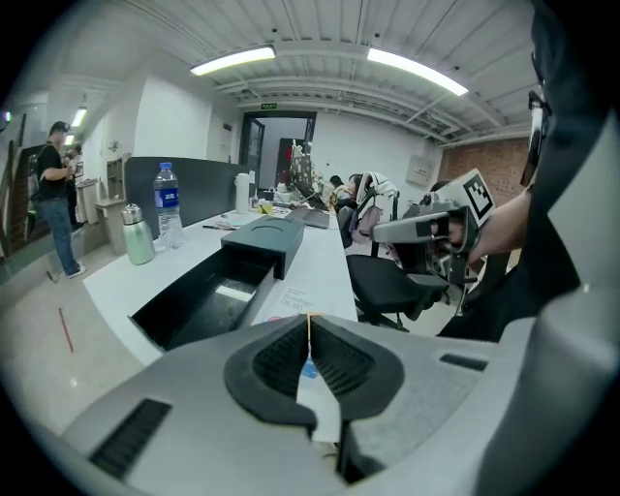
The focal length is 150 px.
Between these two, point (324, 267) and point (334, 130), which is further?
point (334, 130)

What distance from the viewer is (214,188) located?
54.5cm

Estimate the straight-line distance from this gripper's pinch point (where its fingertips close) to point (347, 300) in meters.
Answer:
0.180

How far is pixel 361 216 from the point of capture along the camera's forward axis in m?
1.527

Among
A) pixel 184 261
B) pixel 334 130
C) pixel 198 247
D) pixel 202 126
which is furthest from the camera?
pixel 334 130

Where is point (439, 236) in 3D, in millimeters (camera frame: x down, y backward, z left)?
(-12, -162, -175)

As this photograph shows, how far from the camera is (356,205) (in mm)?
1433

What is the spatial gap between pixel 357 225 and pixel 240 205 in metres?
1.184

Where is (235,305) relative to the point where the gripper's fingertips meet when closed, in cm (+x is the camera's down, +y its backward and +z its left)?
(4.6, -10.6, 13.2)

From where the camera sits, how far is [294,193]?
1.362 metres

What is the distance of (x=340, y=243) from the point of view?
55.0cm

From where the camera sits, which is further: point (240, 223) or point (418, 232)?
point (240, 223)

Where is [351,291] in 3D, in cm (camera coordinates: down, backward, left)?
(9.7, -29.9, -8.5)

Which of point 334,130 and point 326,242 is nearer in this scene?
point 326,242

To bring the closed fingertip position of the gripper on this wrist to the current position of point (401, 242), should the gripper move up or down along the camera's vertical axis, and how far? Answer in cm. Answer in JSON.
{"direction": "up", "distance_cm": 5.7}

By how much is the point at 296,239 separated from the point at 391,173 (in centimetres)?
376.1

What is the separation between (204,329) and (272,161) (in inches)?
161.96

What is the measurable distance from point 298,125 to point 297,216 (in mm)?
3571

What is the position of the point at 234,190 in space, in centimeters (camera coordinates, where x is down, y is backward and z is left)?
(-29.4, -69.8, 40.5)

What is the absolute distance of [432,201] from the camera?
187 millimetres

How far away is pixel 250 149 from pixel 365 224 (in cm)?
355.7

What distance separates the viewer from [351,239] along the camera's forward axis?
1.637 metres

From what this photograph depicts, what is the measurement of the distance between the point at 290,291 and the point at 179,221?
14.21 inches

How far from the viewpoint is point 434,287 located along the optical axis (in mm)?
495

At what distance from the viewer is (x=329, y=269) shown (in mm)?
367

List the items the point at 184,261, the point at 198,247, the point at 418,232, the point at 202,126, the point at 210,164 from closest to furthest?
the point at 418,232 < the point at 184,261 < the point at 198,247 < the point at 210,164 < the point at 202,126

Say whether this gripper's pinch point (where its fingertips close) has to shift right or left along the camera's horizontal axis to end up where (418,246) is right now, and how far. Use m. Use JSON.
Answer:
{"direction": "right", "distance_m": 0.161}
